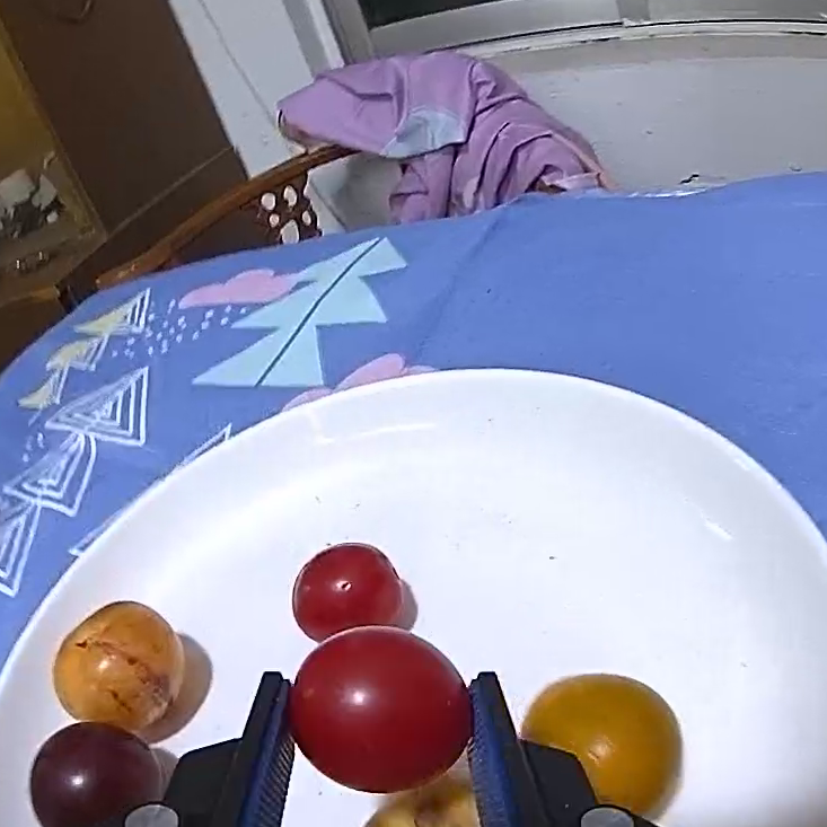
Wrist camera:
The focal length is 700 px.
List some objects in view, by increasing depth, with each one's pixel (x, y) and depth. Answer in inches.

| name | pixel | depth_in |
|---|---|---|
| yellow-orange round fruit | [624, 735] | 5.1 |
| yellow-orange round fruit | [121, 667] | 7.5 |
| purple cloth | [465, 137] | 32.0 |
| wooden chair | [269, 202] | 39.0 |

